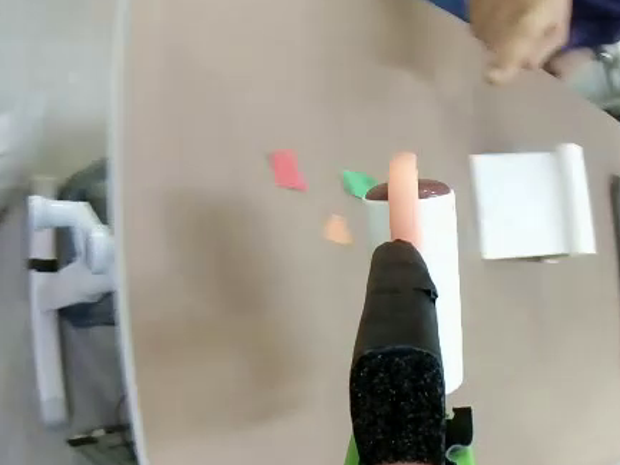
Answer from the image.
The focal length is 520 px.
pixel column 467, row 331 z distance from camera:
0.444 m
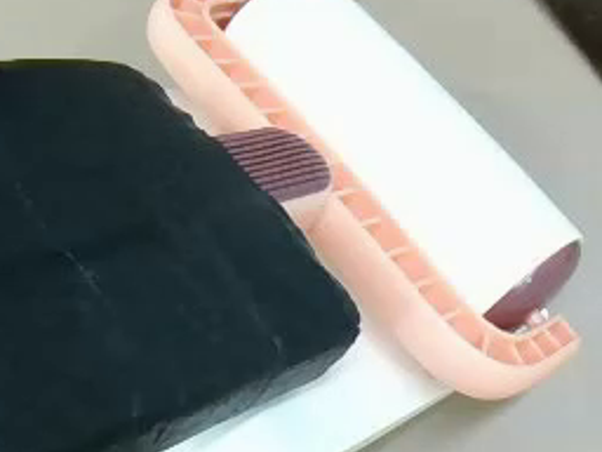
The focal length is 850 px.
pixel column 123, row 274 z distance from camera:
0.122 m
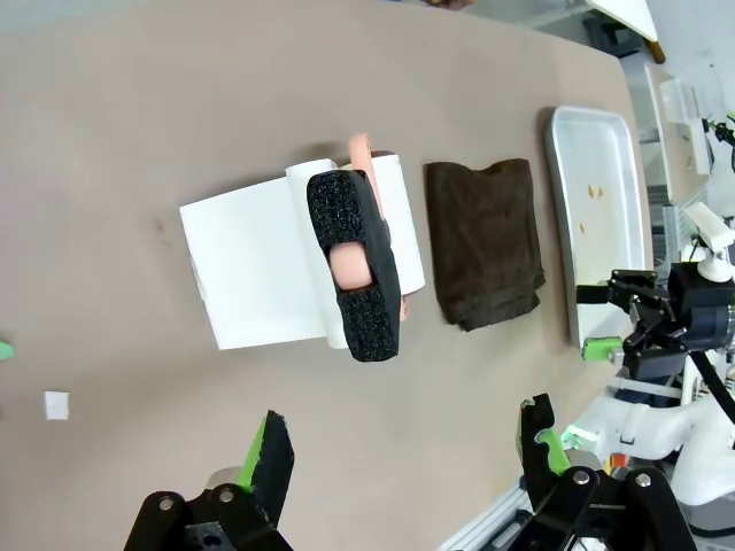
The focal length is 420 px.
pixel column 517, row 67 z distance from camera:
0.458 m
